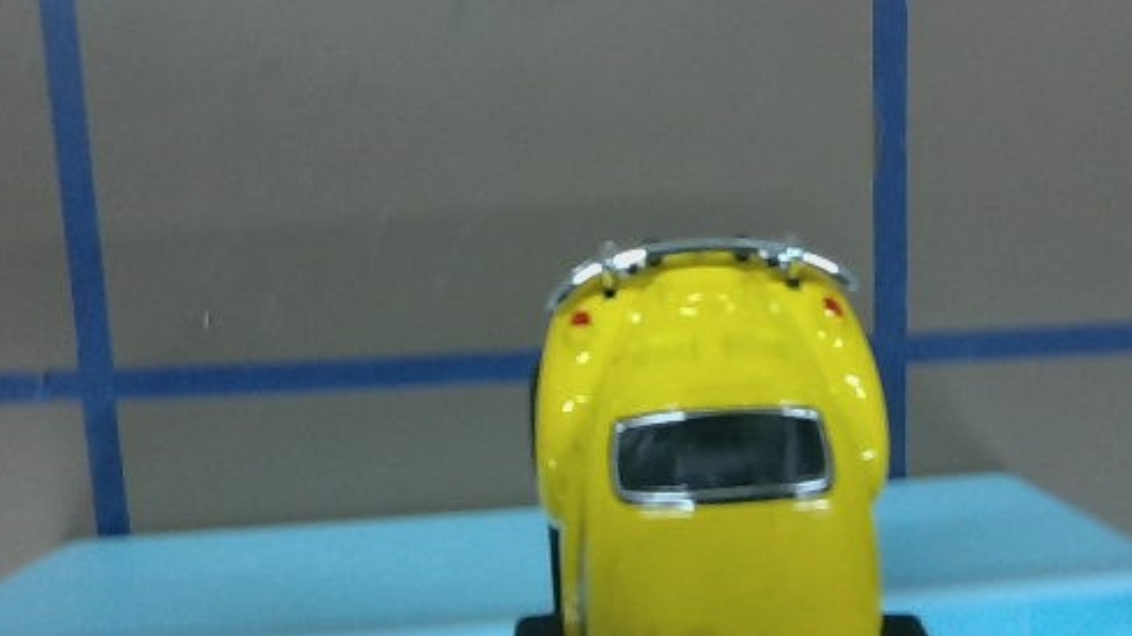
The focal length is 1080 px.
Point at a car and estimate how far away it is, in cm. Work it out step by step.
Location: (711, 435)
Endpoints: (556, 542), (876, 542)
Size in the image = 876 − 556 = 320 px
True size ≈ 3.9 cm
Distance = focal length × true size / size in the image = 1080 × 3.9 / 320 = 13.2 cm
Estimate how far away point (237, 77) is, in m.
0.31
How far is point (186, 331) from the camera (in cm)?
32.4
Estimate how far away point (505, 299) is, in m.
0.33
